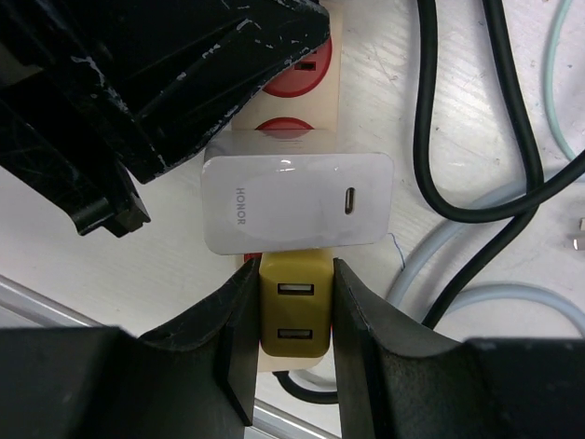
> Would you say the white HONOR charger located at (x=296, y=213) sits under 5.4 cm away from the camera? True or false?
False
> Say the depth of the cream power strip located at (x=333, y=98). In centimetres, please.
~15.1 cm
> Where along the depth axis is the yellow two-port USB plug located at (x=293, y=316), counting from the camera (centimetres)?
~12.8 cm
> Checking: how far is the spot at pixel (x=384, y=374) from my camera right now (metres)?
~0.059 m
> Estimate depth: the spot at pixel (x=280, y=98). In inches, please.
~5.9 in
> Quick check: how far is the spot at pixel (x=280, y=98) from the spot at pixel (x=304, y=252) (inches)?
~2.5 in
